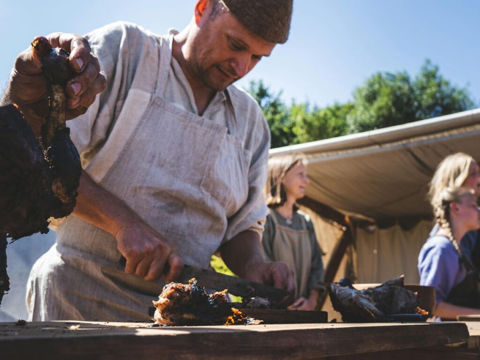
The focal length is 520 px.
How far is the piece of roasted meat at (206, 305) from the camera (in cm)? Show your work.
Edge pixels: (156, 323), (262, 321)
True span ≈ 29.6 cm
Span in the image = √((262 - 156)² + (323 - 321)²) = 106 px
Distance = focal length · true span / span in the image = 520 · 29.6 / 106 = 145.2 cm
